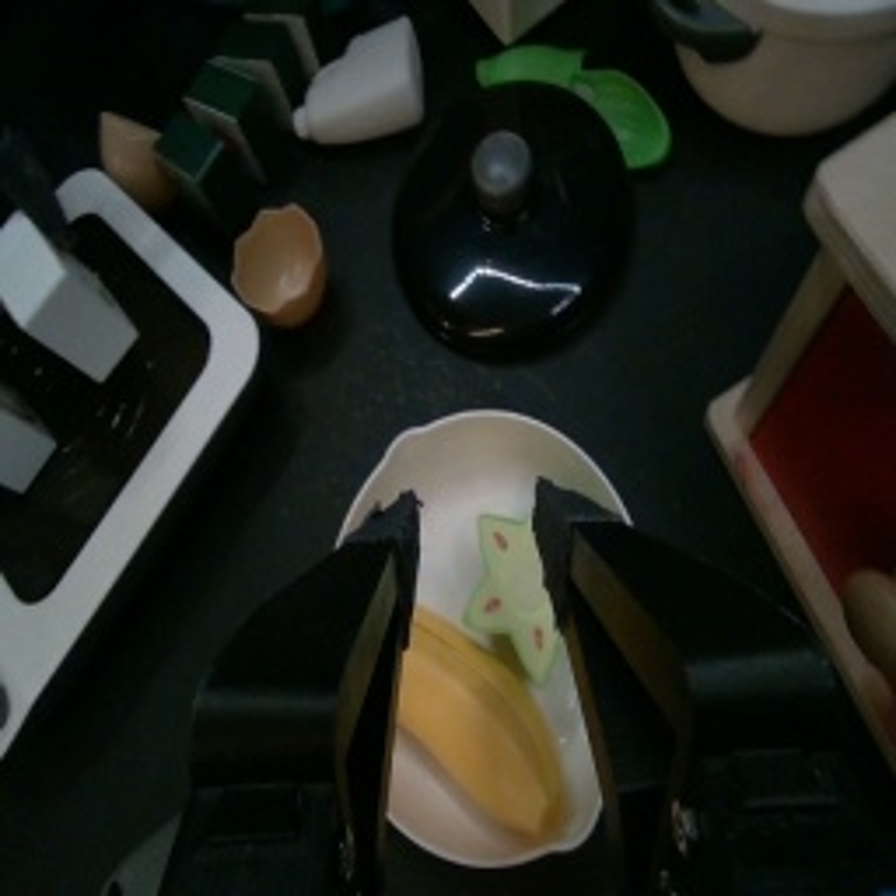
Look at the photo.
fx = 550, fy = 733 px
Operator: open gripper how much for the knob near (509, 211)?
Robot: approximately 2.5 centimeters
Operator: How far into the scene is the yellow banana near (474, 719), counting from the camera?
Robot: approximately 18.3 centimeters
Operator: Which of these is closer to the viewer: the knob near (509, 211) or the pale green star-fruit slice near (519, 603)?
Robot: the pale green star-fruit slice
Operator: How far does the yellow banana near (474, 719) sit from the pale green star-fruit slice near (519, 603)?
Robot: approximately 3.3 centimeters
